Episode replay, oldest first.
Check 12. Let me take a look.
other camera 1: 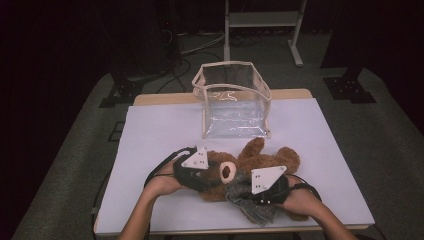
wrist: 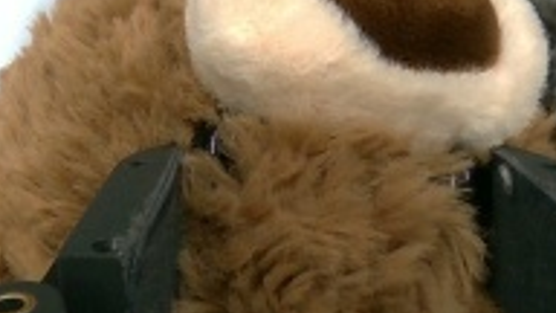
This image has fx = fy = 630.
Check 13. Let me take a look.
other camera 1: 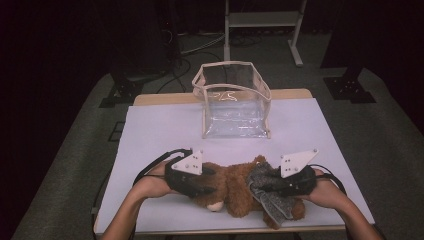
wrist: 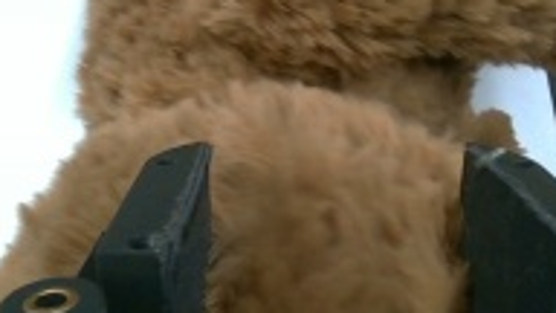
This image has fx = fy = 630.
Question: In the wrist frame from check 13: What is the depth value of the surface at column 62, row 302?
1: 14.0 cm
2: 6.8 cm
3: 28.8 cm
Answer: 2

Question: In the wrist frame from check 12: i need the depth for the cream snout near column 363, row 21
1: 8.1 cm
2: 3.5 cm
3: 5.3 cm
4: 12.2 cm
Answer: 1

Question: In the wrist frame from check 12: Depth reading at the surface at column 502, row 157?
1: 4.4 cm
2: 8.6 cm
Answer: 2

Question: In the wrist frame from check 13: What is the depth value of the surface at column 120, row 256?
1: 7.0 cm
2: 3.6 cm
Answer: 1

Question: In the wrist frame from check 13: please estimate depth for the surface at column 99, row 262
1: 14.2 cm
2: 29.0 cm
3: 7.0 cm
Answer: 3

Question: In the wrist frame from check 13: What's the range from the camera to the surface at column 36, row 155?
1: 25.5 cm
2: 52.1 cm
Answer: 1

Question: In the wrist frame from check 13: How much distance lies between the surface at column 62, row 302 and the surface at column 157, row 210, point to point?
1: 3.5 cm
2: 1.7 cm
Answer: 2

